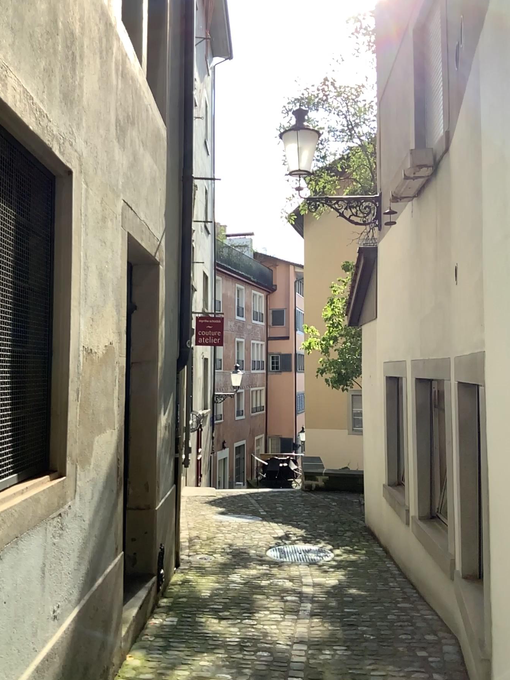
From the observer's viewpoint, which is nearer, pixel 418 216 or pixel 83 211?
pixel 83 211

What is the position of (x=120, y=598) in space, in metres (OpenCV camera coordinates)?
(-0.79, 1.51, 3.59)

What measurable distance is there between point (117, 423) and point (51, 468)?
87 cm

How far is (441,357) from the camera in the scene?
408 centimetres

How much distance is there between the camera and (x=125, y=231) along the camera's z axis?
378 centimetres

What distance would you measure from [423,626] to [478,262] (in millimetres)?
2614

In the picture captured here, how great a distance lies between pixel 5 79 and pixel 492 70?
1.71 metres

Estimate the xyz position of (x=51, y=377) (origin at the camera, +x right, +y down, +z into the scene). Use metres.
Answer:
(-0.84, 0.15, 2.54)

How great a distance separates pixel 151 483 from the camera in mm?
4696

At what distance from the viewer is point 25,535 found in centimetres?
213

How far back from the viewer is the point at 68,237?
105 inches

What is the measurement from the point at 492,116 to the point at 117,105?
2165 mm

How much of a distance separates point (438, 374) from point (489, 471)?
6.38ft

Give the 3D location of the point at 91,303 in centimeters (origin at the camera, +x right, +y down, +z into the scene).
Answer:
(-78, -18, 291)

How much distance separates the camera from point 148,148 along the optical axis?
4.39 metres

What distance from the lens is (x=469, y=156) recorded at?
3.14 meters

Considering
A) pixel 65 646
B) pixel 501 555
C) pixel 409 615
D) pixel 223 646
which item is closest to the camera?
pixel 501 555

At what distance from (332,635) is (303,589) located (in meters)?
0.94

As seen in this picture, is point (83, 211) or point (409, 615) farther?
point (409, 615)

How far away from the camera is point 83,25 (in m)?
2.83

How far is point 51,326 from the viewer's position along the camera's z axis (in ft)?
8.35

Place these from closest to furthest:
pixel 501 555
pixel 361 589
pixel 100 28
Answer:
pixel 501 555
pixel 100 28
pixel 361 589
